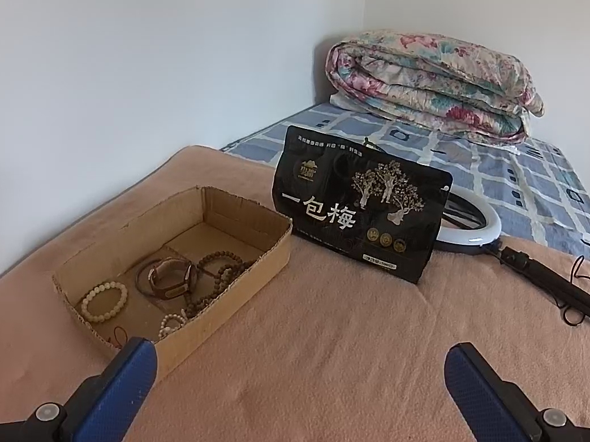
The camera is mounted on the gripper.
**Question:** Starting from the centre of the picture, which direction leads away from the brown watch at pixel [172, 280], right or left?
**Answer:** right

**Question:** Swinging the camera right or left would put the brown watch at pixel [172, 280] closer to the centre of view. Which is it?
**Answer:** left

